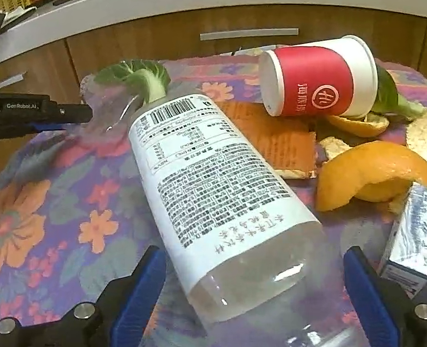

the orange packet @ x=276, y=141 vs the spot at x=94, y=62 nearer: the orange packet @ x=276, y=141
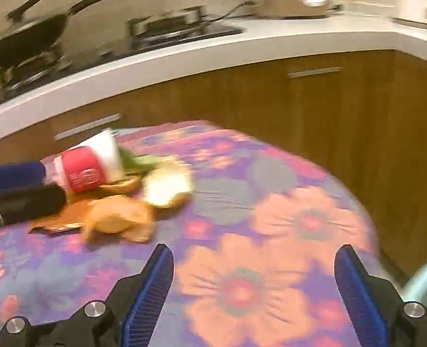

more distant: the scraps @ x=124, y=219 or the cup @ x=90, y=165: the cup
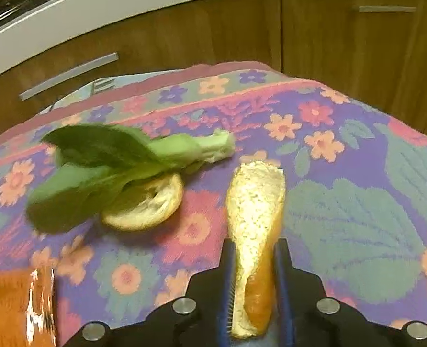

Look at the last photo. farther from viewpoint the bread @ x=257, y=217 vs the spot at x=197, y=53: the spot at x=197, y=53
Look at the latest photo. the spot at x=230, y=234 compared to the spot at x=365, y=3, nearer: the spot at x=230, y=234
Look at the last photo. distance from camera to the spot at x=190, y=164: 18 centimeters
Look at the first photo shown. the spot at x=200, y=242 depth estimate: 11 centimeters
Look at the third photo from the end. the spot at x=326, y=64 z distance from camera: 19 centimeters
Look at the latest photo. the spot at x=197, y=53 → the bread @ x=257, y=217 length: 31 centimeters
